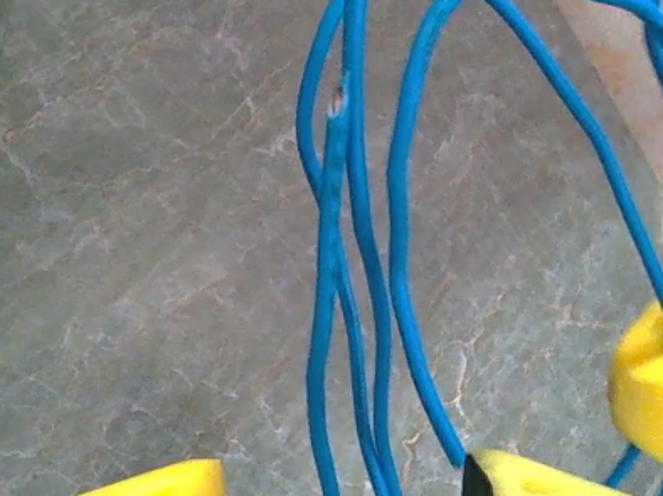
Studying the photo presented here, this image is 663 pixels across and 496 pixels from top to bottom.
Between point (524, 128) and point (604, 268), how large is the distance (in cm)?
12.9

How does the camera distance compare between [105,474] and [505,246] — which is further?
[505,246]

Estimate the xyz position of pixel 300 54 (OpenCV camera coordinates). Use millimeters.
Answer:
(-20, -125, 428)

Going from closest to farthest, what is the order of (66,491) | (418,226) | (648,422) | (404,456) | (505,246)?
(648,422) < (66,491) < (404,456) < (418,226) < (505,246)

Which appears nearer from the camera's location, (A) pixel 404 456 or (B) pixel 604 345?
(A) pixel 404 456

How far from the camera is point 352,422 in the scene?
0.366 meters

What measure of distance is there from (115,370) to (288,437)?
0.311ft

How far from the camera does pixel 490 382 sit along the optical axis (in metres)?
0.426

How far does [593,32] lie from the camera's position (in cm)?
65.2

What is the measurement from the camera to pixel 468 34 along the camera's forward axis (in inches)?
20.67

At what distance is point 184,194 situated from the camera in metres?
0.356

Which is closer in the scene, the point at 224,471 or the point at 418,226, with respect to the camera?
the point at 224,471

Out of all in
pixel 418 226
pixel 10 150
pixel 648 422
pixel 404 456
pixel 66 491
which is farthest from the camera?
pixel 418 226

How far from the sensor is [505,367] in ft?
1.432

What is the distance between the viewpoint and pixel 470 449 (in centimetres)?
40.2

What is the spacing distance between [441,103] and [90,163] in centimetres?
26.0

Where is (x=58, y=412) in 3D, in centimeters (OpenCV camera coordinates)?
(-12.0, 7.3, 29.2)

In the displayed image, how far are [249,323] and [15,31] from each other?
191 millimetres

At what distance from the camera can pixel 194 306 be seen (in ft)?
1.114

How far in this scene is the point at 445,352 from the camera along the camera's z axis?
41.5 centimetres

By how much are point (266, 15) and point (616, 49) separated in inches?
15.42

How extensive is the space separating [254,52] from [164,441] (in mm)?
235

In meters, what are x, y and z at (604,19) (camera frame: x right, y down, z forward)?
(0.268, -0.224, 0.639)
